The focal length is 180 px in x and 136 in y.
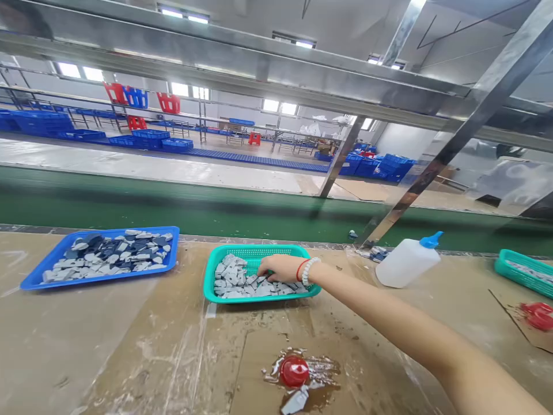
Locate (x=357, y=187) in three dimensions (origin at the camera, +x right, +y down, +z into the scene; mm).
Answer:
(458, -151, 1034)

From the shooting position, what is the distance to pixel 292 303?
35.7cm

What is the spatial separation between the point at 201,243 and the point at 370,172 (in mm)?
4384

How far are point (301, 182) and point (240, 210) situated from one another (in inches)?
21.22

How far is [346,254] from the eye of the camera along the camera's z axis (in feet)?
1.701

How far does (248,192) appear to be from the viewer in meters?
0.746

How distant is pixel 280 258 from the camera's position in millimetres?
359

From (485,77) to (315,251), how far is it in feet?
1.743

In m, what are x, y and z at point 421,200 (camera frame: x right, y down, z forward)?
(0.884, -0.058, 1.113)

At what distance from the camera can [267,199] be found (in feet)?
2.463

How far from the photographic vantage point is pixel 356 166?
3887 millimetres

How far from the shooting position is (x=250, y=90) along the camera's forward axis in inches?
20.53

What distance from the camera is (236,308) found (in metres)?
0.328

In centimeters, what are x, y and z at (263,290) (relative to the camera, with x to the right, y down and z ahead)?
(-2.4, 20.4, 33.8)

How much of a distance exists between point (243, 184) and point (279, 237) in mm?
472

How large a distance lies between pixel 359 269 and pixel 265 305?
0.885 ft

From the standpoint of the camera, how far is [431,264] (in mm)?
363
